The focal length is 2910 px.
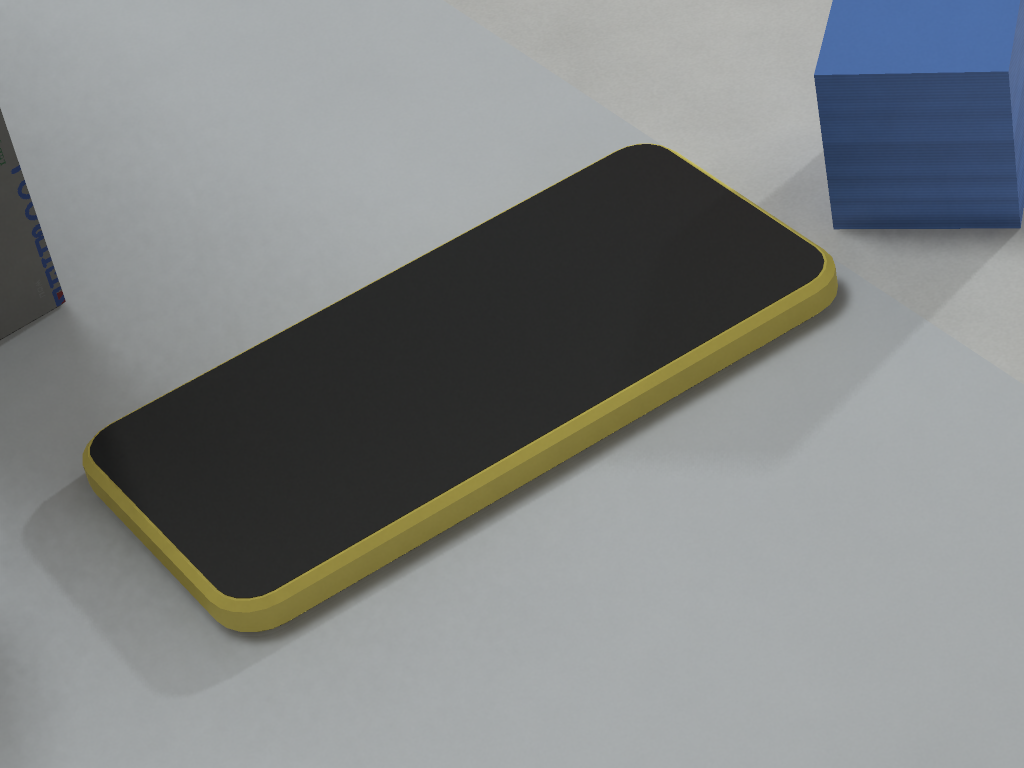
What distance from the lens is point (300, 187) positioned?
641 millimetres

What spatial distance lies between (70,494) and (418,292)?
0.081 metres

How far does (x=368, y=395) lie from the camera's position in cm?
56.6

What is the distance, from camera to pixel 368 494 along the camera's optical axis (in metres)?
0.543

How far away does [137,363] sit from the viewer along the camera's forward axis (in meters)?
0.601

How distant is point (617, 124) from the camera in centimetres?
63.9

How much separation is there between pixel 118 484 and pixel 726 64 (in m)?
0.179

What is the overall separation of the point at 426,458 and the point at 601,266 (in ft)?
0.207

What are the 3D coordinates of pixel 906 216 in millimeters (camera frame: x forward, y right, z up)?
(591, 80, 34)

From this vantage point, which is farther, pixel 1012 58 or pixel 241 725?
pixel 1012 58

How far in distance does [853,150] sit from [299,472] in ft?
0.426

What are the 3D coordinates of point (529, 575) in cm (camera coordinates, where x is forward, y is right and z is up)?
(53.1, 0.3, -3.5)

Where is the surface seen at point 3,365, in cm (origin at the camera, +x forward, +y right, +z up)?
(60.9, -10.6, 0.4)

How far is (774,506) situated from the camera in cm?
53.4

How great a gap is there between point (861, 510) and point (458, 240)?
0.116 meters

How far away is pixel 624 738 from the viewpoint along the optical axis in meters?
0.495

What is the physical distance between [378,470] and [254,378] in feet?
0.139

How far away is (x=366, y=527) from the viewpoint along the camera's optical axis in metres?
0.536

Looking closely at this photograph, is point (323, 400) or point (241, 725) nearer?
point (241, 725)

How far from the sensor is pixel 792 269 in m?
0.574
